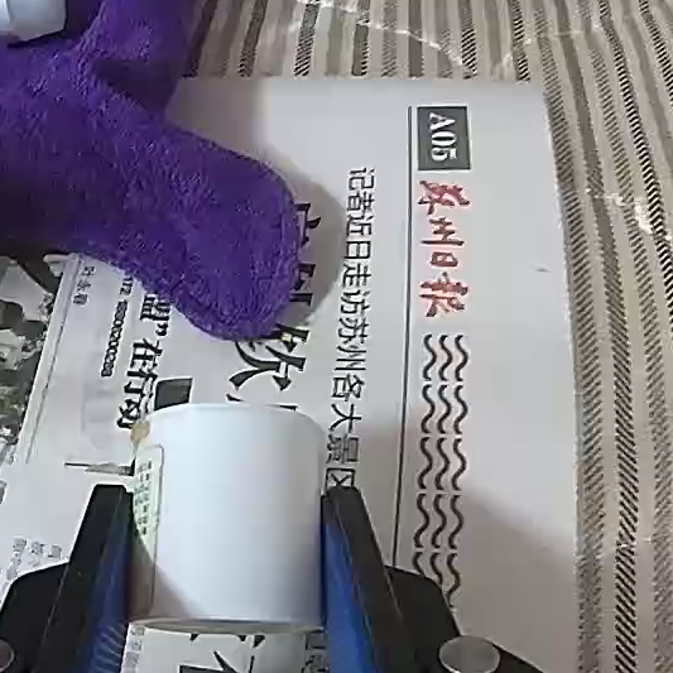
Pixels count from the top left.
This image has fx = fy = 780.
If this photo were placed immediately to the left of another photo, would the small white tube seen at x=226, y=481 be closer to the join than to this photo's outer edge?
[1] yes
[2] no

[2]

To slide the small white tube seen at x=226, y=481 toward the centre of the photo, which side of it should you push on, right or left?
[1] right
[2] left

[2]

